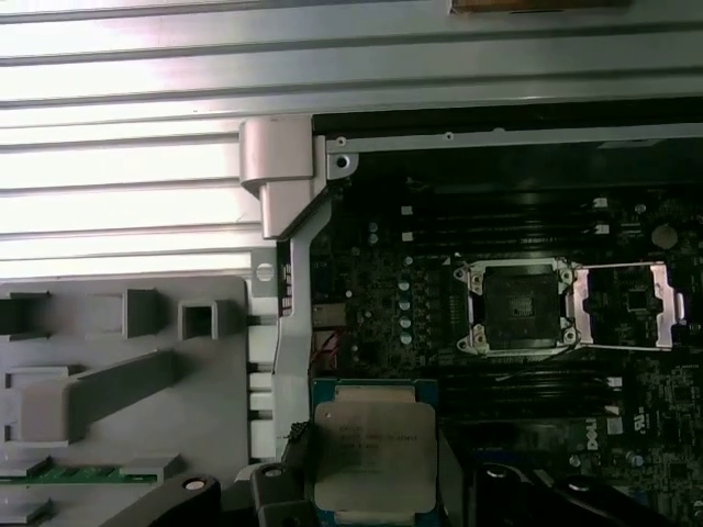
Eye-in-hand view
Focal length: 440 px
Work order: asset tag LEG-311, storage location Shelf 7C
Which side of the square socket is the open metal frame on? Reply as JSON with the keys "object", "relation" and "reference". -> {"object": "open metal frame", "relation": "to the right of", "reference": "square socket"}
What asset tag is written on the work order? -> LEG-311
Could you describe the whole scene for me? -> The view looks down on an opened computer case, with a dark circuit board and an empty processor socket on the right. A grey molded plastic part sits at the lower left, and ridged, shiny metal runs across the top and upper left. At the bottom, black gripper fingers surround a metal-topped processor.
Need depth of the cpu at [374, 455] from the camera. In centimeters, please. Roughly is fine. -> Approximately 15 cm.
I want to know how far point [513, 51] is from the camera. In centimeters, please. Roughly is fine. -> Close to 37 cm.
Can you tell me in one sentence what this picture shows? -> A black gripper holds a processor chip over the inside of an opened computer with a dark circuit board.
